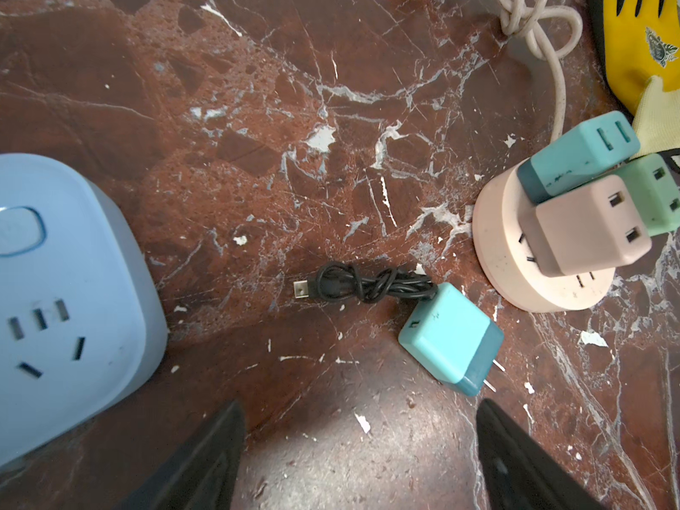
- What's the planar correction from the current tool axis to the teal cube adapter at column 598, row 144, in cm?
- right 12.4 centimeters, up 6.9 centimeters
- lateral offset of the yellow work glove at column 638, row 36 from the gripper fingers, in cm?
- right 28.0 centimeters
- what sideways move puts the gripper in line with the teal cube plug at column 451, row 337, in cm?
- right 4.9 centimeters
- how far do the fingers have to go forward to get to the yellow work glove at column 638, row 36
[cm]
- 28.5 centimeters
